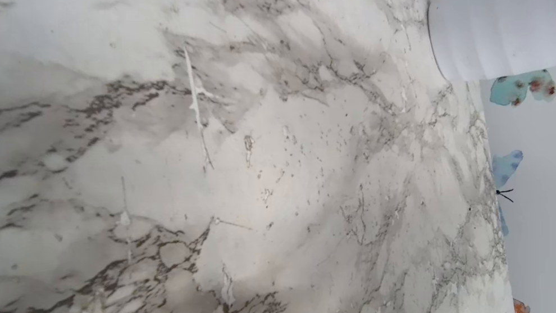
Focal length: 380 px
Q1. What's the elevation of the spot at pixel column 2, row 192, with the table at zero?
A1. 0 centimetres

